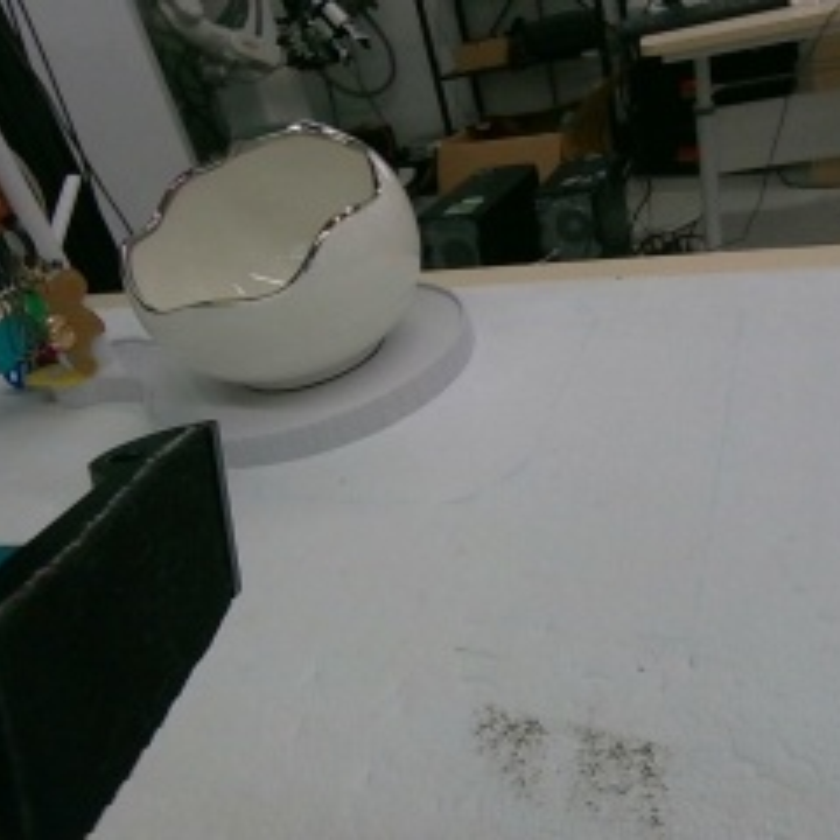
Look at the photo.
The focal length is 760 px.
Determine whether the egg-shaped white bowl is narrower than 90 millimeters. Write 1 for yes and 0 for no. 0
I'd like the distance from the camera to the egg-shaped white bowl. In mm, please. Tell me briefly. Maybe 398 millimeters.
